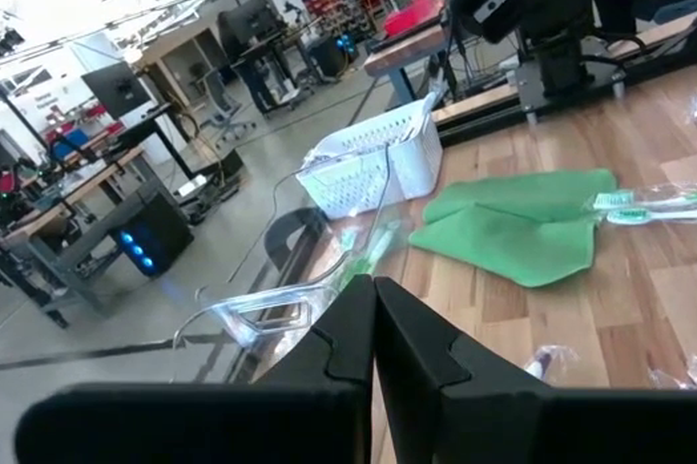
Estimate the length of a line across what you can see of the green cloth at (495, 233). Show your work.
True size ≈ 18.4 cm
Endpoints: (410, 243), (595, 223)
Size in pixels = √((595 − 410)² + (243 − 223)²) = 186 px
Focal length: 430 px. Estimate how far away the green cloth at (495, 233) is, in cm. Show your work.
Distance = focal length × true size / size in pixels = 430 × 18.4 / 186 = 42.5 cm
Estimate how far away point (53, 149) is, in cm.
375.5
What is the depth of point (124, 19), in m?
4.703
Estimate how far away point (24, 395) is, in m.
2.694
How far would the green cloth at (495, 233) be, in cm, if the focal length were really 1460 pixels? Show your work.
Distance = focal length × true size / size in pixels = 1460 × 18.4 / 186 = 144.4 cm
